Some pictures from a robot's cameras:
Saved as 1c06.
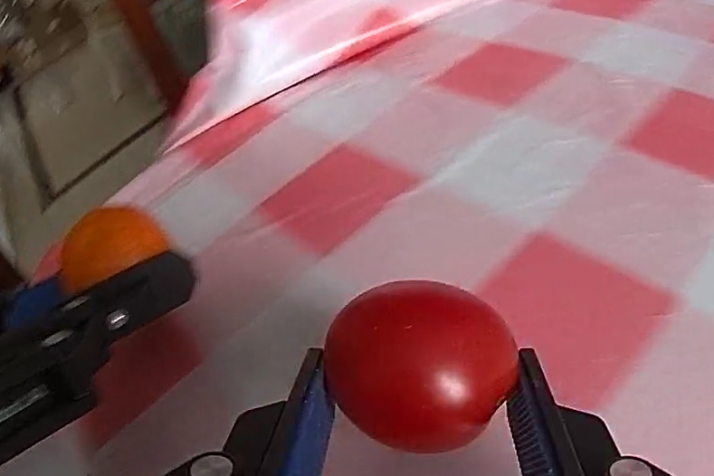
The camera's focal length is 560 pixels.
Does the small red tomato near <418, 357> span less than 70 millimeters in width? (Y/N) Y
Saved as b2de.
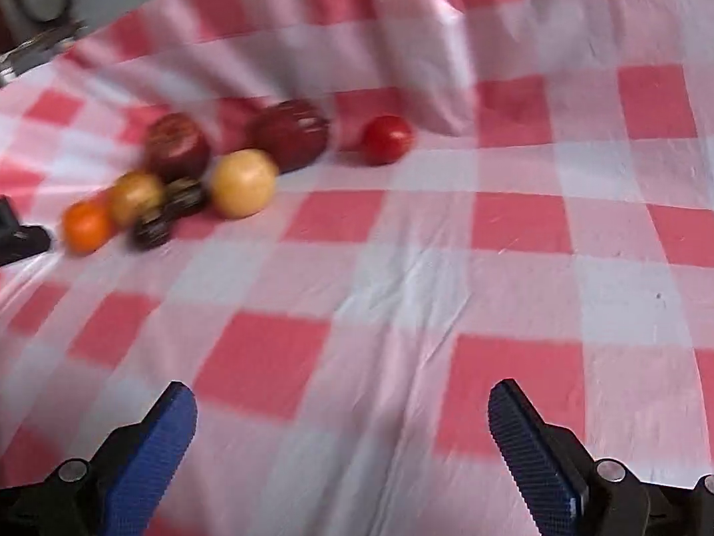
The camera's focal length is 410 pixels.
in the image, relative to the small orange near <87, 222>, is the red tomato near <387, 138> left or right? right
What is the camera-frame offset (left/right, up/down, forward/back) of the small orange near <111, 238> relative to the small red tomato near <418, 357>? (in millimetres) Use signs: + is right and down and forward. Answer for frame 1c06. (-104, -20, 68)
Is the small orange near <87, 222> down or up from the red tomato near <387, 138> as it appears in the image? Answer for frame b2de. down
